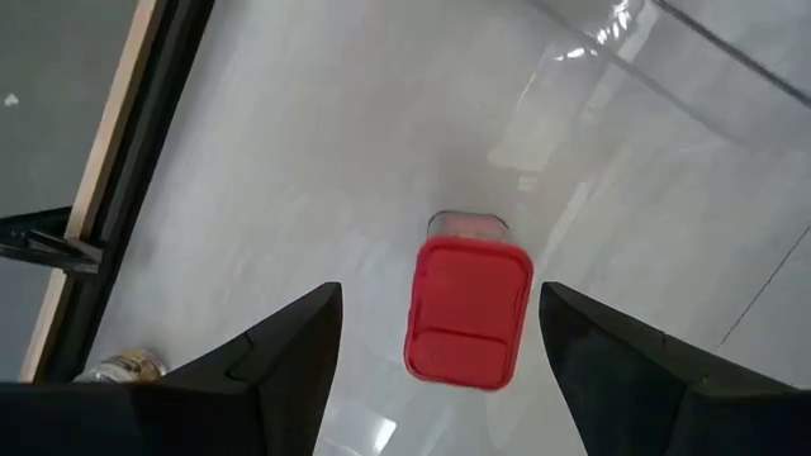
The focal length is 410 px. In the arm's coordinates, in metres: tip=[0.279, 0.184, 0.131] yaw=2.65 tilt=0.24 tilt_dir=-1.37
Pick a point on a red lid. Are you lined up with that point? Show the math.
Red lid: at (469, 310)
Where the gripper would land: (456, 257)
Gap right in the image: about 0.005 m
Gap up in the image: about -0.022 m
Image right, in the arm's axes = (cos(yaw), sin(yaw)) = (cos(2.65), sin(2.65)) = (-0.882, 0.472)
Image up, in the arm's axes = (-sin(yaw), cos(yaw)) = (-0.472, -0.882)
Move = gap right * image right + gap up * image up = 0.005 * (-0.882, 0.472) + (-0.022) * (-0.472, -0.882) = (0.006, 0.022) m
Target = tip + move = (0.279, 0.184) + (0.006, 0.022) = (0.285, 0.206) m
Length of the move = sqrt(0.006^2 + 0.022^2) = 0.023 m
Lined up (within 0.02 m)? 0.023 >= 0.02, so no
